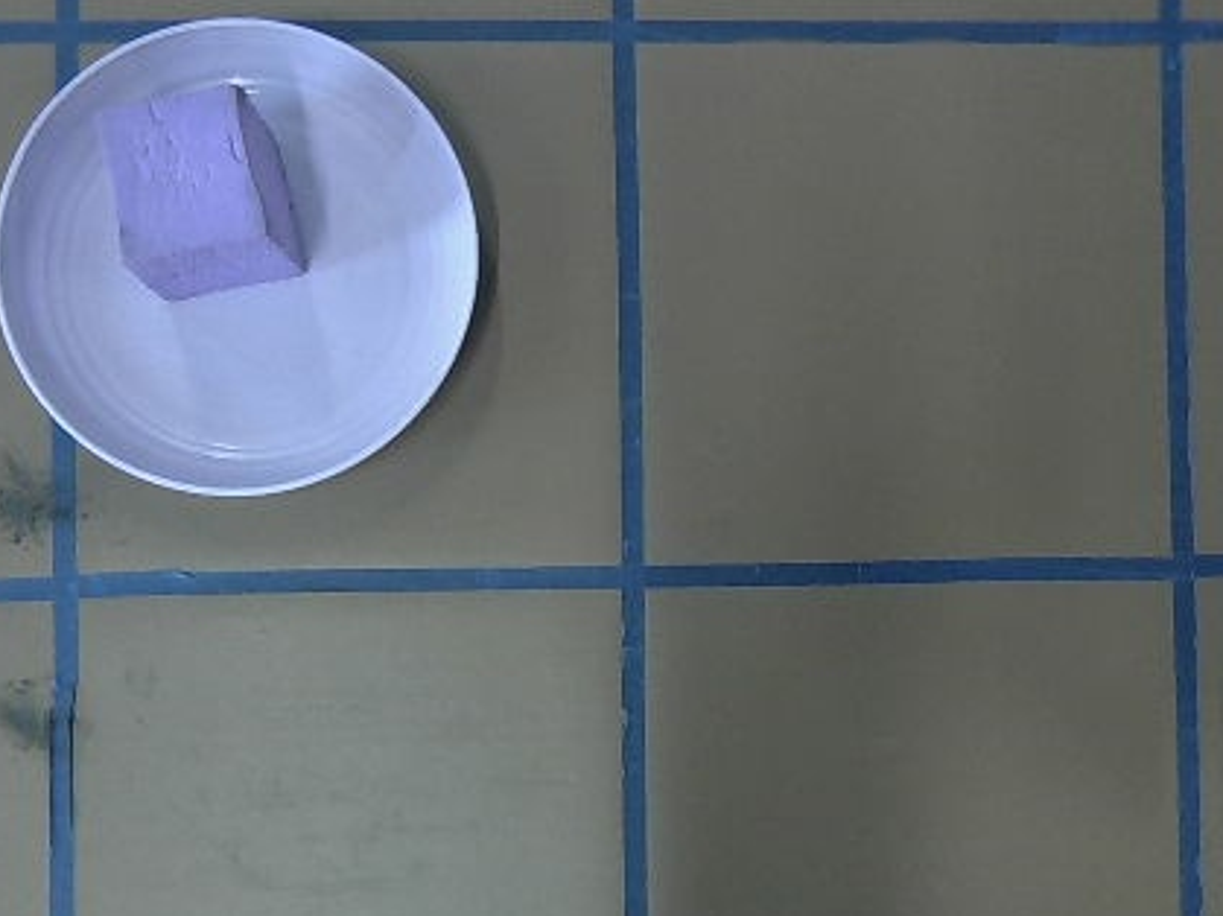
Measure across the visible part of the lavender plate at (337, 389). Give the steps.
True size ≈ 19.9 cm
Edge pixels: (209, 493), (261, 20)
Size in pixels = sqrt((261 - 209)^2 + (493 - 20)^2) = 476 px
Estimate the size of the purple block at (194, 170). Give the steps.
True size ≈ 8.0 cm
Edge pixels: (178, 90), (220, 290)
Size in pixels = sqrt((220 - 178)^2 + (290 - 90)^2) = 204 px
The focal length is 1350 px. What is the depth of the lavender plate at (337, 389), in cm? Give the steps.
Distance = focal length * true size / size in pixels = 1350 * 19.9 / 476 = 56.4 cm
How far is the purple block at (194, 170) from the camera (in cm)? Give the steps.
Distance = focal length * true size / size in pixels = 1350 * 8.0 / 204 = 52.9 cm
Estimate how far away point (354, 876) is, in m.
0.572
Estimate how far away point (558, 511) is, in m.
0.582
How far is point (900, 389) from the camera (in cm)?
59.0
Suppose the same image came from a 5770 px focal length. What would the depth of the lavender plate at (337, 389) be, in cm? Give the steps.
Distance = focal length * true size / size in pixels = 5770 * 19.9 / 476 = 241.2 cm
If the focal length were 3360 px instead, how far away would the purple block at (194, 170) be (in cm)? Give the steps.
Distance = focal length * true size / size in pixels = 3360 * 8.0 / 204 = 131.8 cm
